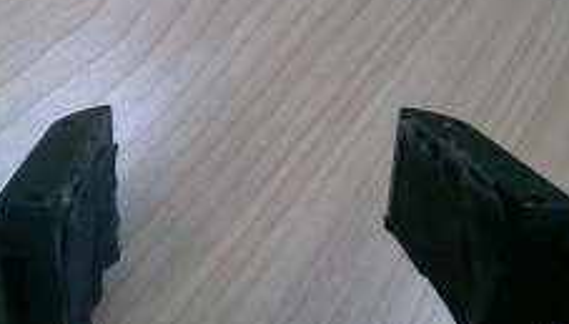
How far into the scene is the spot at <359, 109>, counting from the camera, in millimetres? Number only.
164
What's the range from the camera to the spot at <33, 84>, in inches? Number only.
5.0
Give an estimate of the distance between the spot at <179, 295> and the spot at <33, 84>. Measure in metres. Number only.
0.063
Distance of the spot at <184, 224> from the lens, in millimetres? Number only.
132
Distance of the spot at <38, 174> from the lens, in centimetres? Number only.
7.2
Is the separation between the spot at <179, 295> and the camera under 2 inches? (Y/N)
N
